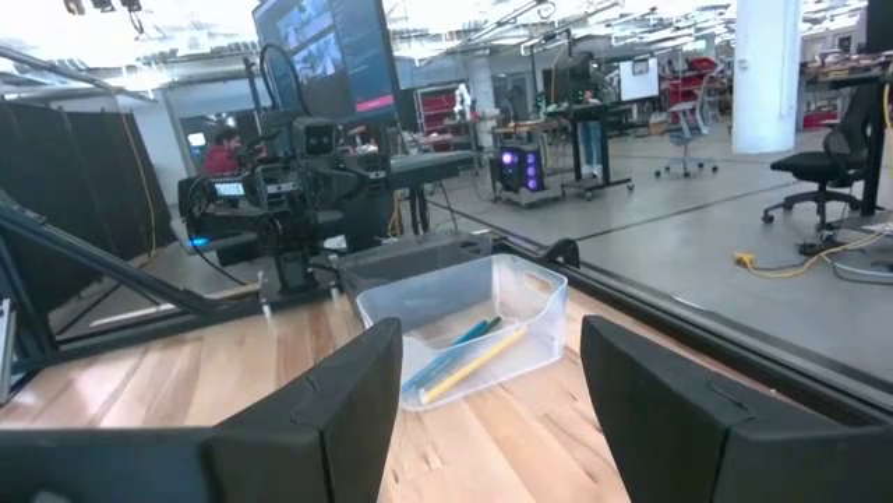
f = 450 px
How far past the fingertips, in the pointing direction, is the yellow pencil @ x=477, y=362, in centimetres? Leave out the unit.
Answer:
26.5
